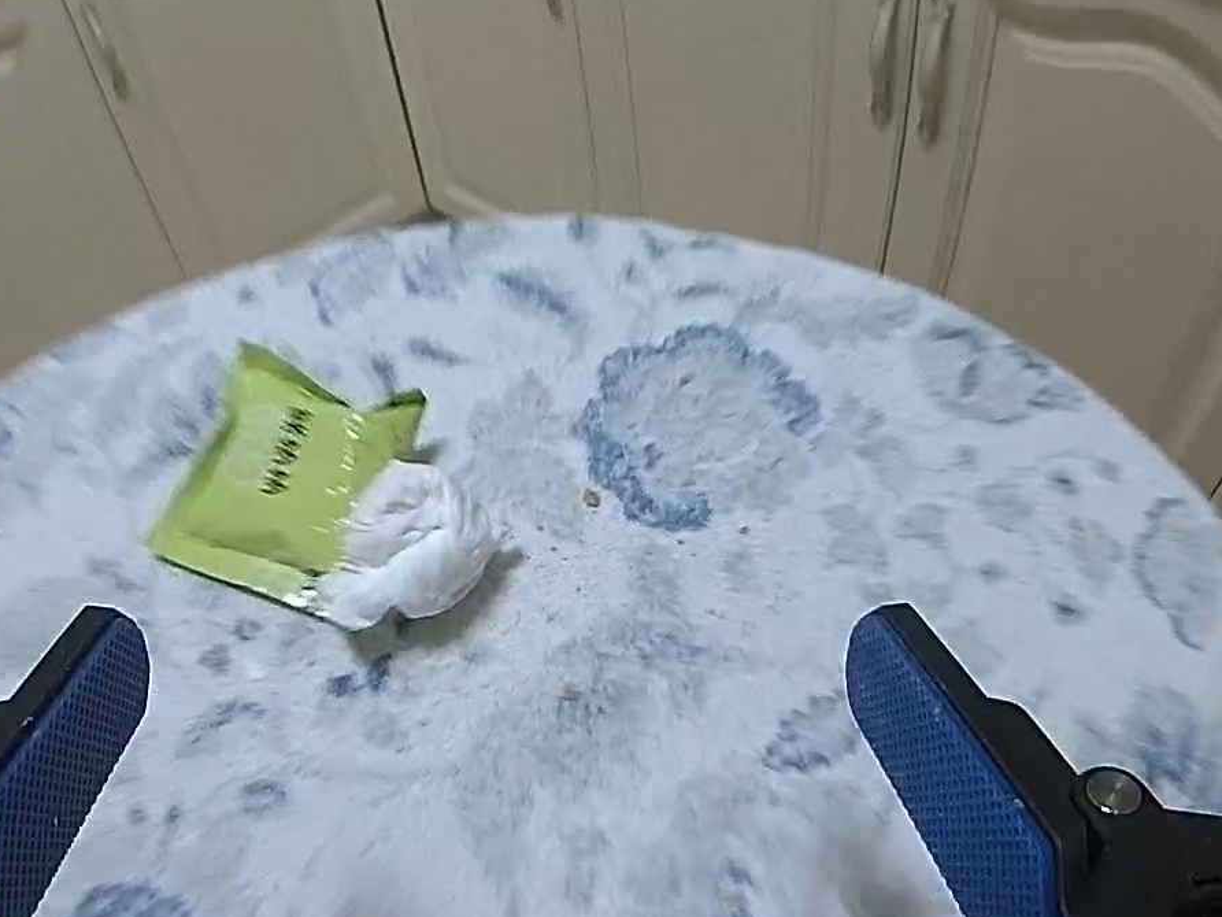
Cutting the print down the middle and keeping only the right piece, would you still have most of the green wrapper? Answer: no
Sliding the camera sideways to centre the green wrapper, which way should it move, right or left? Answer: left
If you push the crumpled white tissue toward the centre of the photo, on which side of it are you, right or left? Answer: left
